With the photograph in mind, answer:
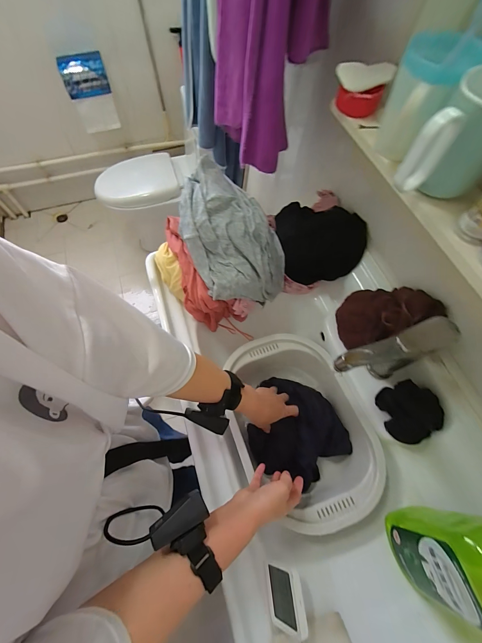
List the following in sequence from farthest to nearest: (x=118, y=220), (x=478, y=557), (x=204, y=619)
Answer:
(x=118, y=220), (x=204, y=619), (x=478, y=557)

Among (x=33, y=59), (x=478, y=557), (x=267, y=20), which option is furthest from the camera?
(x=33, y=59)

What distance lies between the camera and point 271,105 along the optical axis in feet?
1.57

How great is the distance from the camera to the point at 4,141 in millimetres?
1402

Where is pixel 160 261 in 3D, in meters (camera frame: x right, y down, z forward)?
(-0.177, -0.126, 0.580)

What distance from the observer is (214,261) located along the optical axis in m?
0.52

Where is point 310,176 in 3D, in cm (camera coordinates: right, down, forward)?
(20.5, -42.8, 84.7)

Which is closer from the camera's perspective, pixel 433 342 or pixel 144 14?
pixel 433 342

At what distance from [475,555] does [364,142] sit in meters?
0.56

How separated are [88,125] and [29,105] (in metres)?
0.26

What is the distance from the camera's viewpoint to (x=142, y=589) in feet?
0.85

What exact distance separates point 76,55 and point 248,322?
1.46 m

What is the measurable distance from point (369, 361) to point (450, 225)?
204mm

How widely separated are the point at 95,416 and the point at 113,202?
1.29 metres

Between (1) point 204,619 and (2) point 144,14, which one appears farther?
(2) point 144,14

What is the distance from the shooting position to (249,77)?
18.50 inches

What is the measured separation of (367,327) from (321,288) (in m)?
0.17

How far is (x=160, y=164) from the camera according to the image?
53.58 inches

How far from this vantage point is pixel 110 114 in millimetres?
1413

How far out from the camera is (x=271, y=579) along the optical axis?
0.38 meters

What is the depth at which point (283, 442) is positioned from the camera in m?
0.55

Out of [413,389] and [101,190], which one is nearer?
[413,389]

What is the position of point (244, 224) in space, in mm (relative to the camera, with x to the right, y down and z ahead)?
(4, -177, 515)
